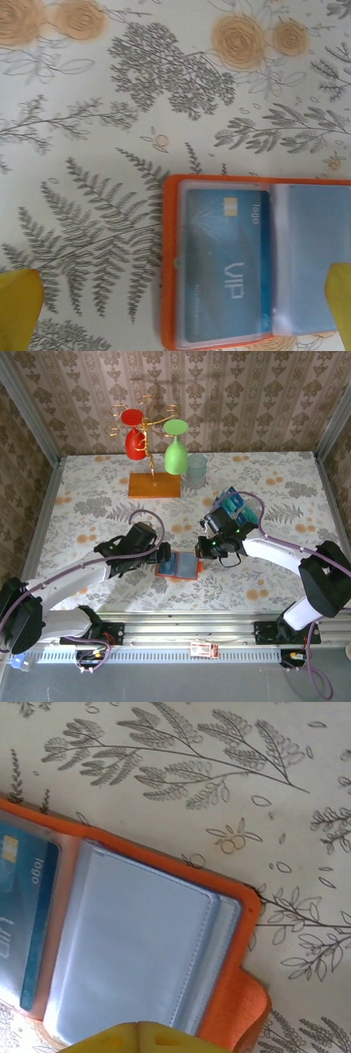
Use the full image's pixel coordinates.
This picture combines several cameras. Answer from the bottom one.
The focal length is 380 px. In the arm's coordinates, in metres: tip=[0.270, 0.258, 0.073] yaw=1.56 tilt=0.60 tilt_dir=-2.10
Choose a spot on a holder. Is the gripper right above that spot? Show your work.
Holder: at (121, 946)
Where the gripper would land: (212, 974)
Offset right in the picture ≈ -0.037 m
Offset up in the picture ≈ 0.007 m
Picture right, in the arm's axes = (cos(yaw), sin(yaw)) = (cos(1.56), sin(1.56)) = (0.011, 1.000)
Picture up, in the arm's axes = (-sin(yaw), cos(yaw)) = (-1.000, 0.011)
Move = offset right · picture right + offset up · picture up = -0.037 · (0.011, 1.000) + 0.007 · (-1.000, 0.011) = (-0.007, -0.037) m
Target = tip + move = (0.270, 0.258) + (-0.007, -0.037) = (0.263, 0.221) m
Length of the move = √((-0.007)² + (-0.037)²) = 0.038 m
Lined up (within 0.02 m)? 0.038 ≥ 0.02, so no
